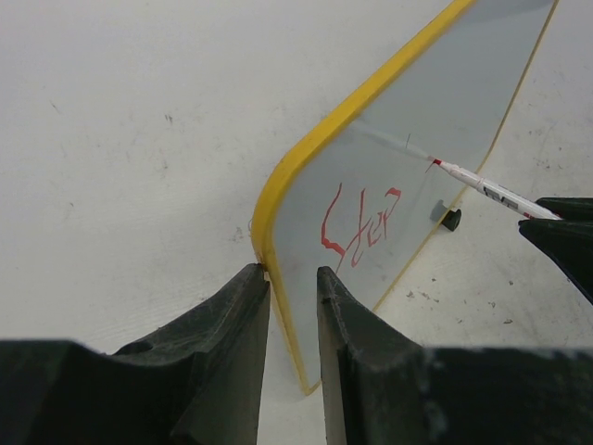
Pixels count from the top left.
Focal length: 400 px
### Is the white marker seen at (520, 204) positioned on the right or on the left of the whiteboard seen at (350, 197), as seen in the image?
Right.

### Will moving the gripper forward by 0.02 meters undershoot the whiteboard seen at (350, 197) at the fingertips?
Yes.

### depth check: moving the whiteboard seen at (350, 197) to the white marker seen at (520, 204), does it go closer to the camera or farther from it?
Farther.

